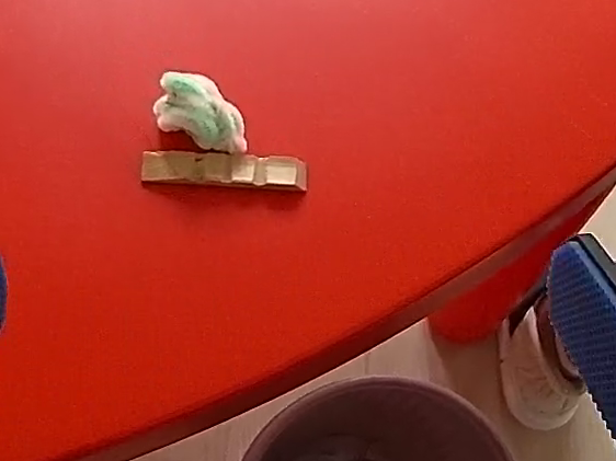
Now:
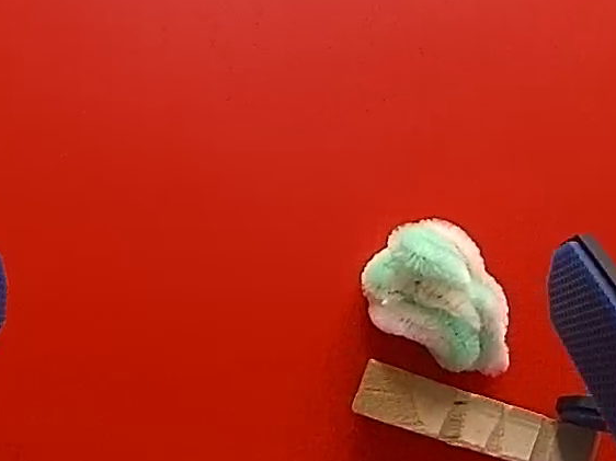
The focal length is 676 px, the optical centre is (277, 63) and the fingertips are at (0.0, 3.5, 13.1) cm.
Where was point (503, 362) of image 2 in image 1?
[241, 146]
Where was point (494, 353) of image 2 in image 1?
[232, 139]
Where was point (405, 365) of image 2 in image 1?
[174, 148]
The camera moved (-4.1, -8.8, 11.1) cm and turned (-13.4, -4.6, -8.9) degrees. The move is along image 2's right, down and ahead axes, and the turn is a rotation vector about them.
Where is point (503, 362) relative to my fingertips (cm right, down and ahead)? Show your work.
Same point in image 1: (241, 146)
Lens distortion: too large to triangulate
Estimated depth ≈ 12.8 cm
Right of the camera ≈ 4.8 cm
Down from the camera ≈ 6.4 cm
Offset = (right, down, depth) - fingertips = (4.8, 6.4, 12.8) - (0.0, 3.5, 13.1) = (4.8, 2.9, -0.3) cm
Between the fingers? no
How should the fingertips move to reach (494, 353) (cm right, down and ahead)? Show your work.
Same point in image 1: (232, 139)
Lens distortion: too large to triangulate
Estimated depth ≈ 12.6 cm
Right of the camera ≈ 4.5 cm
Down from the camera ≈ 6.0 cm
Offset = (right, down, depth) - fingertips = (4.5, 6.0, 12.6) - (0.0, 3.5, 13.1) = (4.5, 2.5, -0.5) cm
Between the fingers? no
